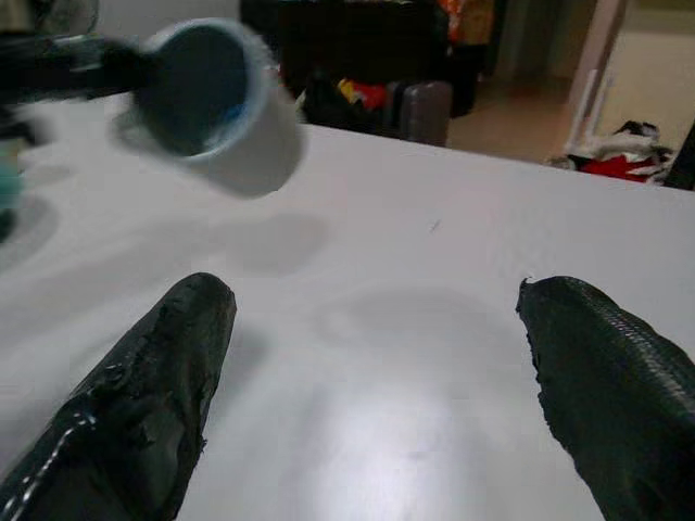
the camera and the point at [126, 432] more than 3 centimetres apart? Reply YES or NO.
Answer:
YES
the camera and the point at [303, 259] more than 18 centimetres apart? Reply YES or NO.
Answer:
YES
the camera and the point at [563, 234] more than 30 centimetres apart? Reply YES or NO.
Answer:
YES
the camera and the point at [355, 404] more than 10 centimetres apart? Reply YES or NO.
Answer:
YES
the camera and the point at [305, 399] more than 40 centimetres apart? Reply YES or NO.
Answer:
NO
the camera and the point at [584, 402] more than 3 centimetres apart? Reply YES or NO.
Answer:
YES
